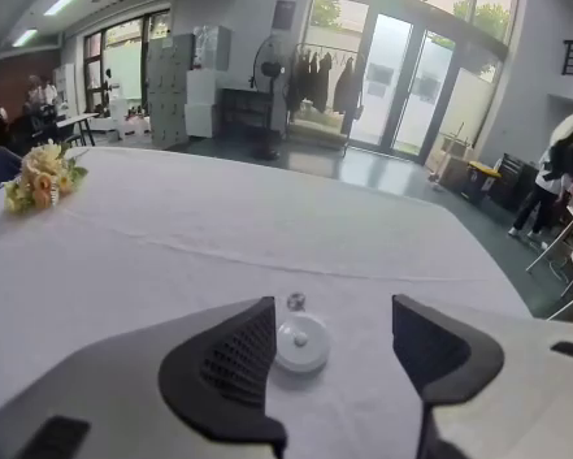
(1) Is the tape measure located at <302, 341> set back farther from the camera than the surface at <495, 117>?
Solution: no
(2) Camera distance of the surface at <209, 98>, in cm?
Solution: 269.0 cm
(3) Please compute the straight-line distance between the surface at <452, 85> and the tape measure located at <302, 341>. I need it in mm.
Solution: 4366 mm
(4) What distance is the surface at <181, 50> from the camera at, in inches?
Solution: 90.3 in
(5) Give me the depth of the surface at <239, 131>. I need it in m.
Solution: 3.167 m
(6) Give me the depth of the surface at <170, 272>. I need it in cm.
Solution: 20.9 cm
